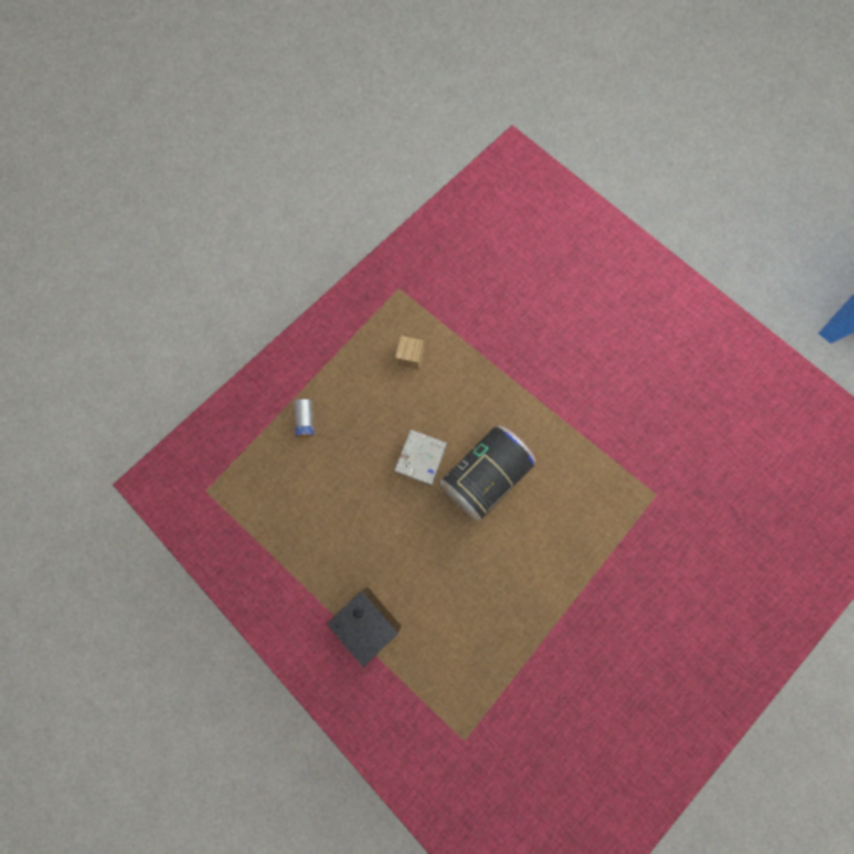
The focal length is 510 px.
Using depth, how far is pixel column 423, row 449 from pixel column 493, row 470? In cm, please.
10.8
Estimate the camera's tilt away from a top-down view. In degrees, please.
12
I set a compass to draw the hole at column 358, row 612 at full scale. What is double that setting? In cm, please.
1.3
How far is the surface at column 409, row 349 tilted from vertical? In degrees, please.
90
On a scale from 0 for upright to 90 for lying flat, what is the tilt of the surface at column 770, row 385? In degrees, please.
90
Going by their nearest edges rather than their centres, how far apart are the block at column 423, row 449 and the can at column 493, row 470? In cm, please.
1.2
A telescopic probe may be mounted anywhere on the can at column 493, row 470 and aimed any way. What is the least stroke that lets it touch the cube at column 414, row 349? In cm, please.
13.9
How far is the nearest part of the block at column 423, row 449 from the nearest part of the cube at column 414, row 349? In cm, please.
9.5
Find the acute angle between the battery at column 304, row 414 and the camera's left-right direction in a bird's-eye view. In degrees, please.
85
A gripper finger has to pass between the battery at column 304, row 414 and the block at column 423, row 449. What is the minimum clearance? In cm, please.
12.6
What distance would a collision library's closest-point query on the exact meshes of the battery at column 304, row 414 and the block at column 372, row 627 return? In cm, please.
21.9
